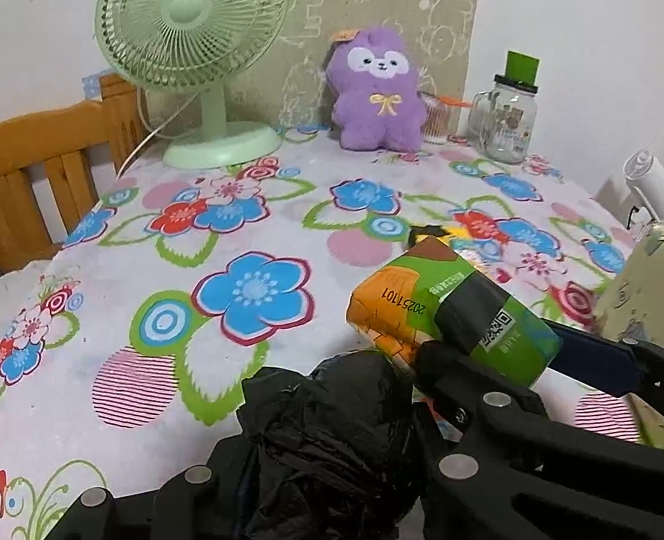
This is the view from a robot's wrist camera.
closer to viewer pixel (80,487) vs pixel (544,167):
Pixel (80,487)
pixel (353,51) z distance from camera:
46.7 cm
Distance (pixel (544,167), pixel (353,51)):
37.0 cm
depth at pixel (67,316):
21.9 cm
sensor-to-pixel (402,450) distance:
7.9 cm
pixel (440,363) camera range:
10.4 cm
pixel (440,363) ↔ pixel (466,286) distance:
3.2 cm
